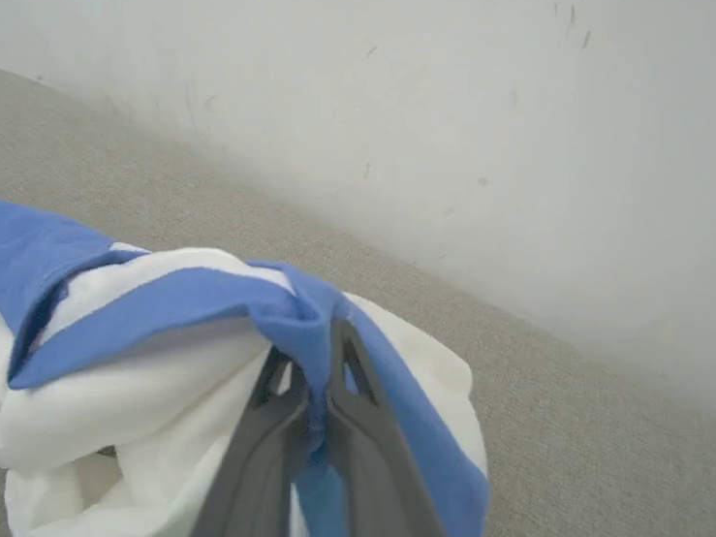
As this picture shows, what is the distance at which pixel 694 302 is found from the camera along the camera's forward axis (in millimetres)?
478

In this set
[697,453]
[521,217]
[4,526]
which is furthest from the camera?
[521,217]

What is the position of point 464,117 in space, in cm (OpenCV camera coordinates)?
(10.2, -14.5, 47.1)

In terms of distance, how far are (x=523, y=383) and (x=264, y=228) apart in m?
0.248

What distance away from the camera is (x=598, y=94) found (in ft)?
1.345

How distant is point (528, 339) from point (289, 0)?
398 millimetres

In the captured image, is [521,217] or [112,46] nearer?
[521,217]

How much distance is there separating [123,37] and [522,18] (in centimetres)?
49.6

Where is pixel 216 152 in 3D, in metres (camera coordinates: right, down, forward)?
(-0.194, -0.159, 0.646)

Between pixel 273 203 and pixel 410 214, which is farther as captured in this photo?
pixel 410 214

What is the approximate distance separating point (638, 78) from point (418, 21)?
0.618ft

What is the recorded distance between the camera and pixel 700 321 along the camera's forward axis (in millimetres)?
486

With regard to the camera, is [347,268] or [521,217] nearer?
[347,268]

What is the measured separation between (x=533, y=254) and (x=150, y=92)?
53.5 cm

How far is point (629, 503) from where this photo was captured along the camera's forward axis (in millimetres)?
315

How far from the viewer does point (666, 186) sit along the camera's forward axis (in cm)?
42.9

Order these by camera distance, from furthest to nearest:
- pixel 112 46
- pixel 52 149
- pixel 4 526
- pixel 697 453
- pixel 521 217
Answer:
pixel 112 46, pixel 521 217, pixel 52 149, pixel 697 453, pixel 4 526

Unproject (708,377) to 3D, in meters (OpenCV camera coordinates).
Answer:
(0.363, 0.113, 0.516)

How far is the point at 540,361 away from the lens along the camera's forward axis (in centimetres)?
39.7

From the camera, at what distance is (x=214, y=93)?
592mm

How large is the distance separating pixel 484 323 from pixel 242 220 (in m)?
0.229

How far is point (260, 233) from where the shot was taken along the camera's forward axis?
418 millimetres

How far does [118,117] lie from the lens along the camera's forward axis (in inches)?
27.38
